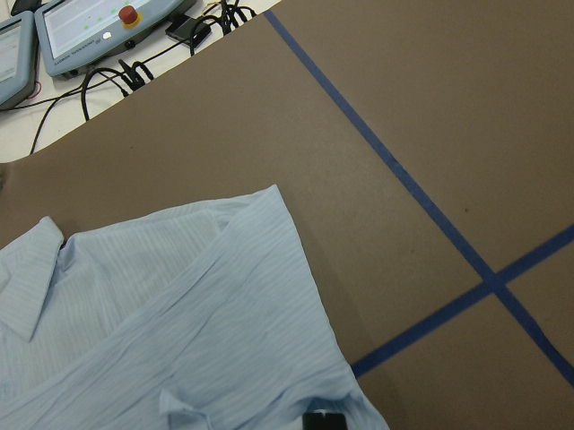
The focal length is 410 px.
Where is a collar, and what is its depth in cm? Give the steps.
Location: (29, 259)
Edges: (7, 326), (38, 223)
Apparent size = sqrt((38 - 7)^2 + (326 - 223)^2) = 108 px
Physical size ≈ 10.8 cm
Depth = focal length * physical size / apparent size = 410 * 10.8 / 108 = 41.0 cm
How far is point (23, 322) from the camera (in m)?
0.399
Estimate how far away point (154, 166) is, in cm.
44.6
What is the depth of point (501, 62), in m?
0.387
